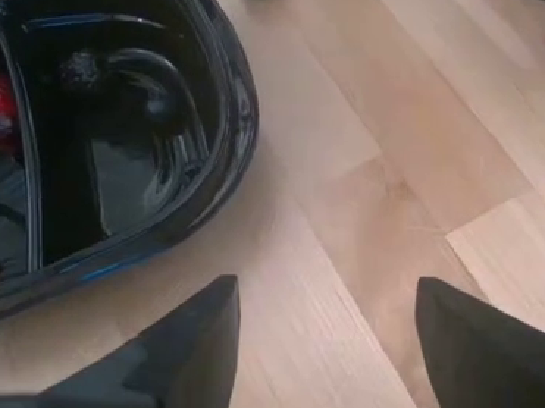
Someone sees this photo directly on a screen. Which half, left or right, should they look at to find the dark berry at (82,71)? Answer: left
If a hook dragged the dark berry at (82,71) horizontally until it lined up with the picture's centre, would it move left or right? Answer: right
Which of the dark berry at (82,71) or the divider at (30,162) leaves more empty space between itself and the top of the image? Answer: the divider
